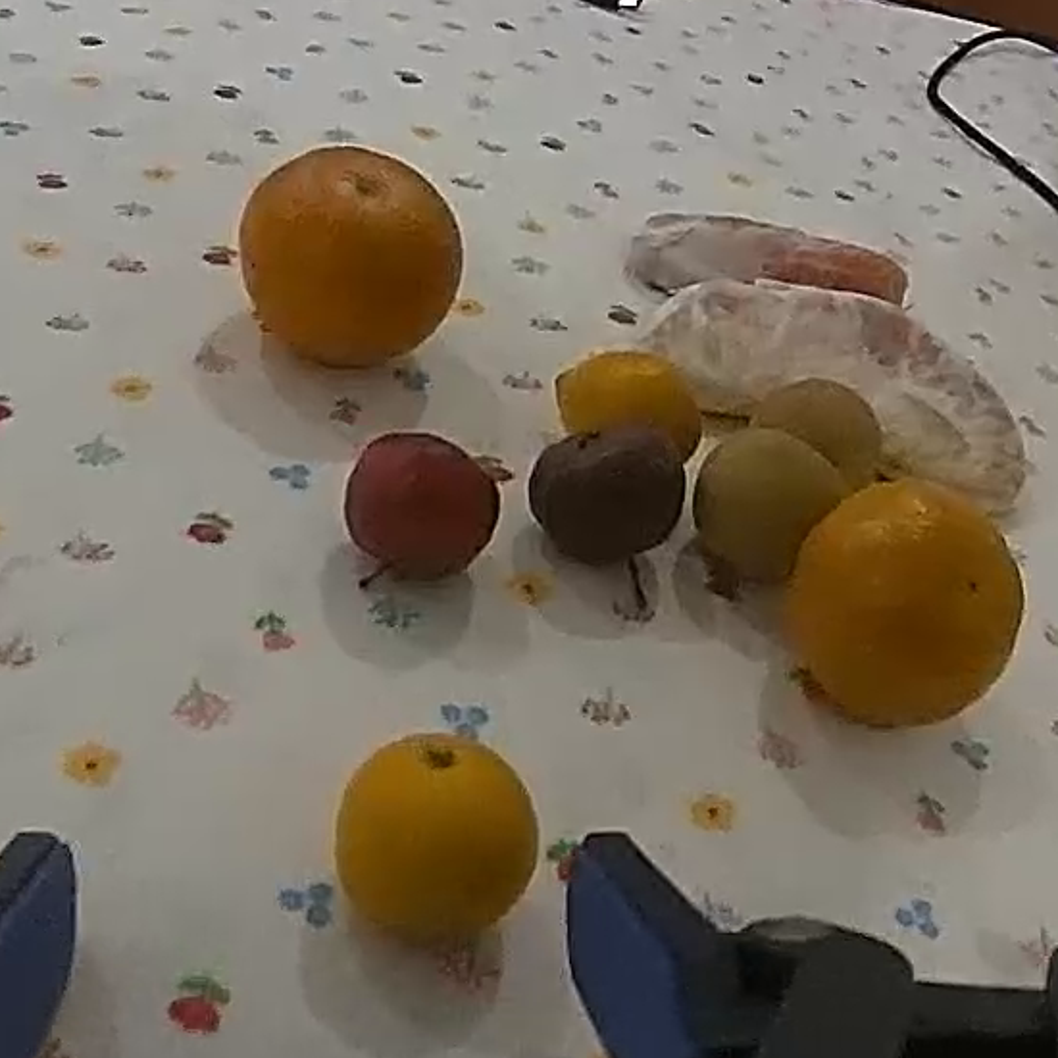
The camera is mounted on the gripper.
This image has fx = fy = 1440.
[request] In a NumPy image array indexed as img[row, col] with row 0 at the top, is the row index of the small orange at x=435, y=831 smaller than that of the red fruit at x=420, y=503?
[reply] No.
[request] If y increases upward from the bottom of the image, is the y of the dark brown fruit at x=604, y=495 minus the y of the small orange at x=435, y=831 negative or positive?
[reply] Positive.
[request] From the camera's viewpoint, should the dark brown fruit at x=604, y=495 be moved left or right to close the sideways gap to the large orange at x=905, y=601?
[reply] Right.
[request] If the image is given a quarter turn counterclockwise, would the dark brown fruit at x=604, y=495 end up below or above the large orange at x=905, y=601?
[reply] Below.
